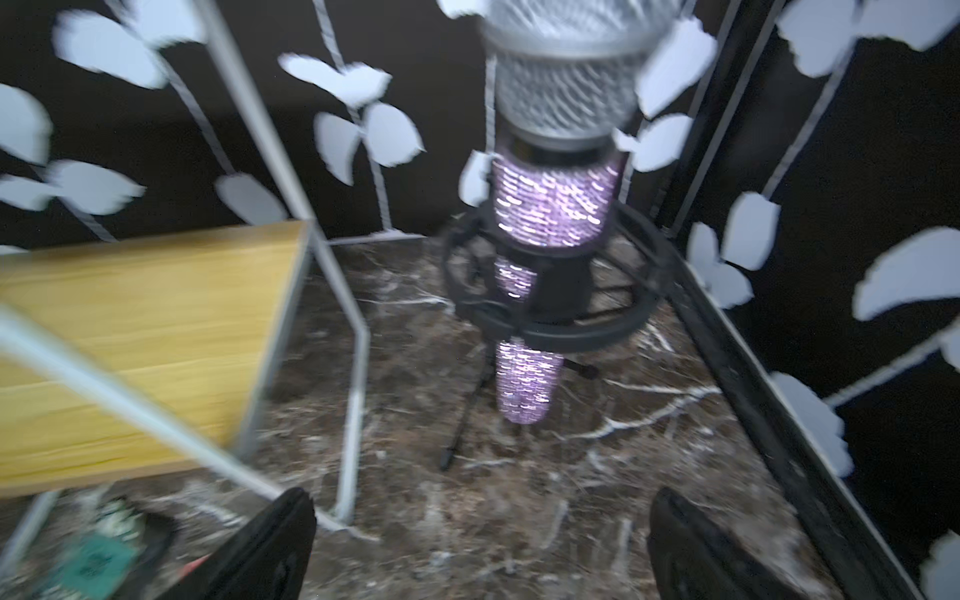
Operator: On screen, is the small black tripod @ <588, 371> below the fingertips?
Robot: No.
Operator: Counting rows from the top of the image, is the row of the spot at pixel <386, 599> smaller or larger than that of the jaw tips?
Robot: The row number is larger for the spot at pixel <386, 599>.
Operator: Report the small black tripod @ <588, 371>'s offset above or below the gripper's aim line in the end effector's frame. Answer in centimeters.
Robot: Shift 14.0 cm down.
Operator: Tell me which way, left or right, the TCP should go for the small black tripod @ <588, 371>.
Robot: For the small black tripod @ <588, 371>, it's right.
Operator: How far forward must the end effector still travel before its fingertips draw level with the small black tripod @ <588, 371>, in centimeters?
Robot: 24.7 cm ahead.
